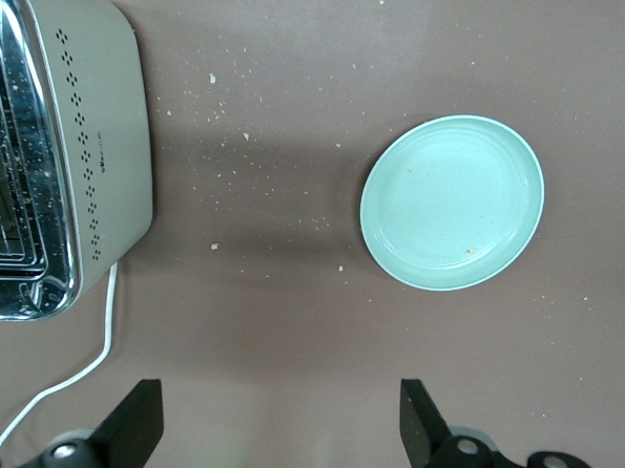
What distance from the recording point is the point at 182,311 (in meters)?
0.511

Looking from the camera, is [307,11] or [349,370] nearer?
[307,11]

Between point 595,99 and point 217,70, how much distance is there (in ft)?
1.288

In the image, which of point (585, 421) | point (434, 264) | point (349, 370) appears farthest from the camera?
point (585, 421)

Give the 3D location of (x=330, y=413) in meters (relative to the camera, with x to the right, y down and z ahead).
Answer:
(0.025, 0.257, 0.578)

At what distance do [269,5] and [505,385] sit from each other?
55.9 cm

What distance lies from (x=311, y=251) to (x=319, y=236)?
21 millimetres

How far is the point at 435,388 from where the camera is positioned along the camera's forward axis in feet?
1.851

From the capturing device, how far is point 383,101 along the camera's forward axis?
0.423m

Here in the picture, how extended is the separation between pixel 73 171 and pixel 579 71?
476 mm

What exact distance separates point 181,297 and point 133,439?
393 mm

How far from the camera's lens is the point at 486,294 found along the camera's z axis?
0.510 metres

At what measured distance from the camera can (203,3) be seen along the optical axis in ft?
1.269

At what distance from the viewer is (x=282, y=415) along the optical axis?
57.7 cm

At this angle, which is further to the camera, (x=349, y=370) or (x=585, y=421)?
(x=585, y=421)

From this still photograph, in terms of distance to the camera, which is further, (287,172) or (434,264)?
(434,264)

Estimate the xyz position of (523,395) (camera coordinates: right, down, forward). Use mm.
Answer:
(297, 227, 571)

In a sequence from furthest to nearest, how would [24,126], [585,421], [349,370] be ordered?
[585,421] → [349,370] → [24,126]

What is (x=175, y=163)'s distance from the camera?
1.449 feet

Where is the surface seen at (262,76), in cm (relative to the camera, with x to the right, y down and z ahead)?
(-5.1, -16.0, 41.2)

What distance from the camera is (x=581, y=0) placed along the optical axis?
392 millimetres

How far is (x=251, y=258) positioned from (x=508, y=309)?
1.086ft

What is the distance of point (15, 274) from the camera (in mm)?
287
